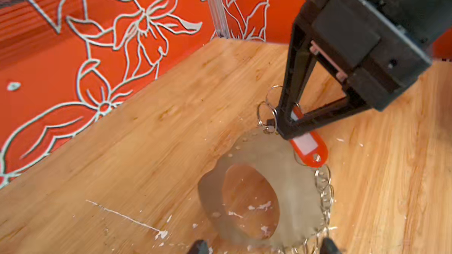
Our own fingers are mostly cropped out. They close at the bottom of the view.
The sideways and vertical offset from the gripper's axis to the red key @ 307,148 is 3.4 cm to the right and 2.2 cm down.
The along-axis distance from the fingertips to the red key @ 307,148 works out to 9.2 cm.
